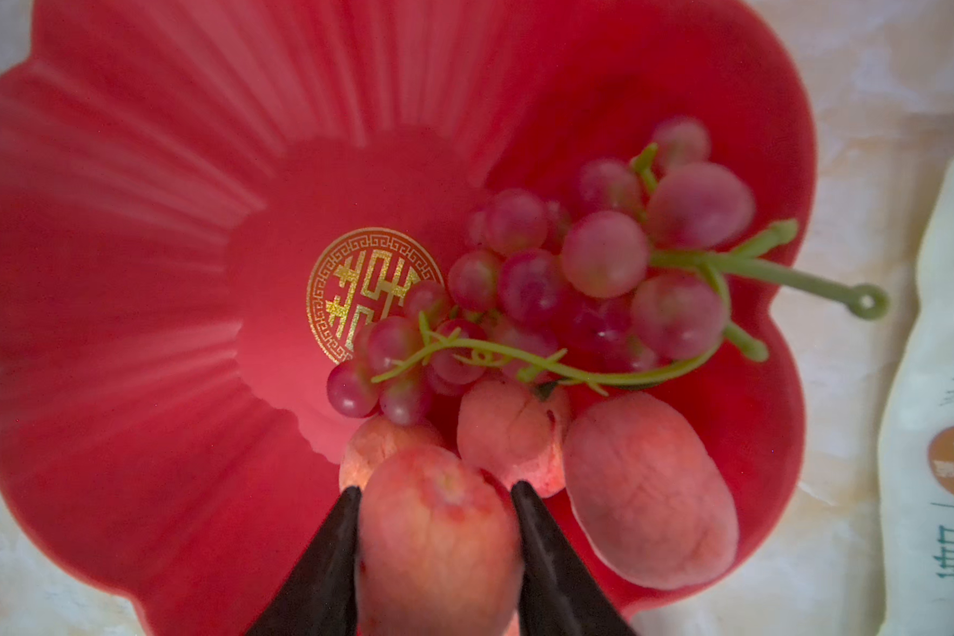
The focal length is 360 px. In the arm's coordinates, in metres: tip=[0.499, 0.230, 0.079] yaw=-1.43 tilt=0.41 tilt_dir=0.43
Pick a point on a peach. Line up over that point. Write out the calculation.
Peach: pixel (438, 555)
Going straight down, the gripper lands at: (434, 503)
Error right in the picture ≈ 0.004 m
Error up in the picture ≈ 0.004 m
Picture right, in the arm's axes = (cos(yaw), sin(yaw)) = (cos(-1.43), sin(-1.43)) = (0.140, -0.990)
Picture up, in the arm's axes = (-sin(yaw), cos(yaw)) = (0.990, 0.140)
Move = error right × picture right + error up × picture up = 0.004 × (0.140, -0.990) + 0.004 × (0.990, 0.140) = (0.005, -0.003) m
Target = tip + move = (0.499, 0.230) + (0.005, -0.003) = (0.504, 0.227) m
Distance to move = √(0.005² + (-0.003)²) = 0.006 m
Lined up before the move (within 0.02 m)? 0.006 < 0.02, so yes
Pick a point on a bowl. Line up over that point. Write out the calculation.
Bowl: pixel (129, 212)
Going straight down, the gripper lands at: (434, 503)
Error right in the picture ≈ -0.115 m
Error up in the picture ≈ 0.077 m
Picture right, in the arm's axes = (cos(yaw), sin(yaw)) = (cos(-1.43), sin(-1.43)) = (0.140, -0.990)
Picture up, in the arm's axes = (-sin(yaw), cos(yaw)) = (0.990, 0.140)
Move = error right × picture right + error up × picture up = -0.115 × (0.140, -0.990) + 0.077 × (0.990, 0.140) = (0.060, 0.125) m
Target = tip + move = (0.499, 0.230) + (0.060, 0.125) = (0.559, 0.355) m
Distance to move = √(0.060² + 0.125²) = 0.139 m
Lined up before the move (within 0.02 m)? 0.139 ≥ 0.02, so no
